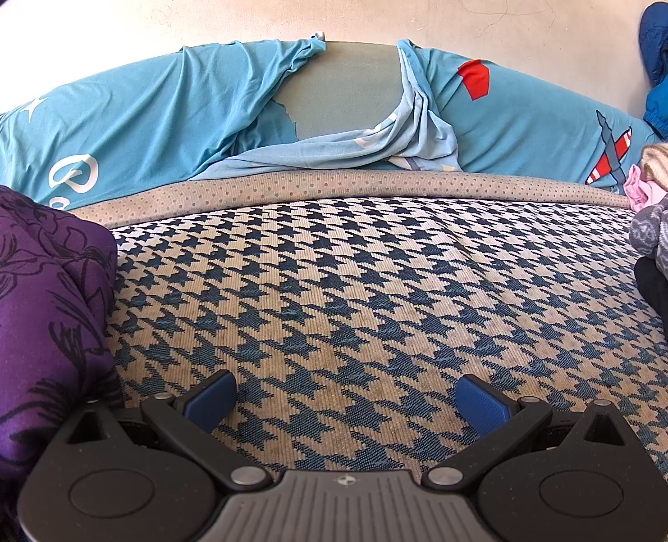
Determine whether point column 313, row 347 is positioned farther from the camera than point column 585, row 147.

no

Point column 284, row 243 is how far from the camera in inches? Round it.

9 inches

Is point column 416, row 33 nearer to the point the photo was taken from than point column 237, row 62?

no

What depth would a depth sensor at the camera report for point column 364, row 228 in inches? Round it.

10 inches

